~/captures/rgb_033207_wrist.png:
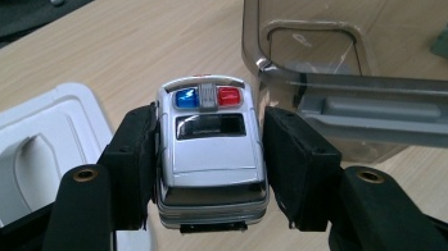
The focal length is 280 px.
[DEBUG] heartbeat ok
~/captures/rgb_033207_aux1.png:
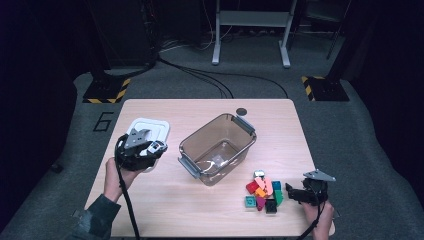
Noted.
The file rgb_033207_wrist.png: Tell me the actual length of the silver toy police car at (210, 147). Taking its longest dimension, the silver toy police car at (210, 147) measures about 53 mm.
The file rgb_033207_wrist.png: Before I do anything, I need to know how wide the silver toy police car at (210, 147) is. Width-wise, the silver toy police car at (210, 147) comes in at 34 mm.
